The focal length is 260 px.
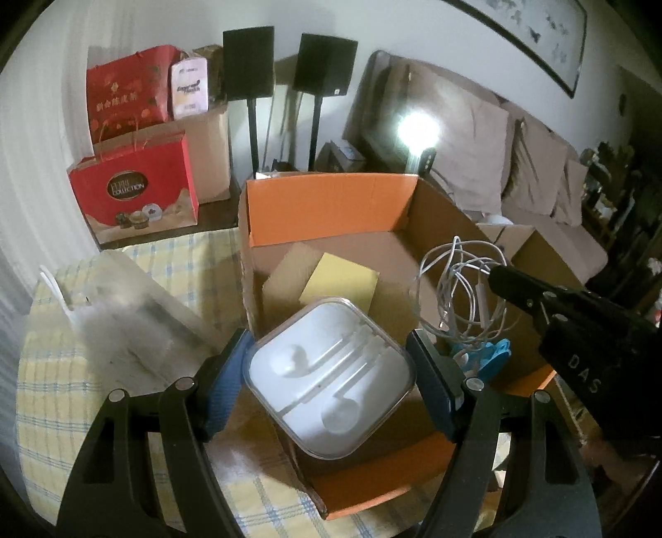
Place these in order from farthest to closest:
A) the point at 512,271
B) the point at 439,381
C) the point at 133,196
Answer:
the point at 133,196, the point at 512,271, the point at 439,381

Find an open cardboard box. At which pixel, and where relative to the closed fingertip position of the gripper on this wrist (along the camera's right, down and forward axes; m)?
(331,199), offset (0.004, -0.119, 0.178)

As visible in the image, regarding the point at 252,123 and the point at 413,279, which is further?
the point at 252,123

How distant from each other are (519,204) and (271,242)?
1.300 meters

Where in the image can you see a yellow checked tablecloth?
[62,397]

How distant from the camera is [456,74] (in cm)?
75.0

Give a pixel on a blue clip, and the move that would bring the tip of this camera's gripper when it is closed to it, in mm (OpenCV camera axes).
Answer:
[488, 358], offset (145, 48, 59)

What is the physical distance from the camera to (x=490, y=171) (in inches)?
33.65

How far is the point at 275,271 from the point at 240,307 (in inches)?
3.52

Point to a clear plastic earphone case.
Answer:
[331,379]

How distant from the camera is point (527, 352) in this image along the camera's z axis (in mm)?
198

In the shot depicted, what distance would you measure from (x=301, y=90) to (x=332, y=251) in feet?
2.259

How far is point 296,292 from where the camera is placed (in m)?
0.185

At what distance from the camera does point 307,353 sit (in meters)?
0.101

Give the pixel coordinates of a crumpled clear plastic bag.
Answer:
[137, 306]

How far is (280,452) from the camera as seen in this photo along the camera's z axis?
0.166m

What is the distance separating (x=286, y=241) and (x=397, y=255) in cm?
15.1

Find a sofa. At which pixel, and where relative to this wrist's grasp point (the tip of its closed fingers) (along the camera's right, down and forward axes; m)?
[517, 166], offset (0.942, -0.541, 0.818)

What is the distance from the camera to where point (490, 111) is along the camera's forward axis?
0.775m

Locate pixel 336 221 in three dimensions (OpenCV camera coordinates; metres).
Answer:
(0.010, -0.062, 0.336)

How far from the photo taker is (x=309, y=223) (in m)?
0.323

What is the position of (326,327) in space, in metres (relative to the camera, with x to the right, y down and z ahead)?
(-0.001, 0.026, 0.109)

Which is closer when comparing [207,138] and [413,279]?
[413,279]
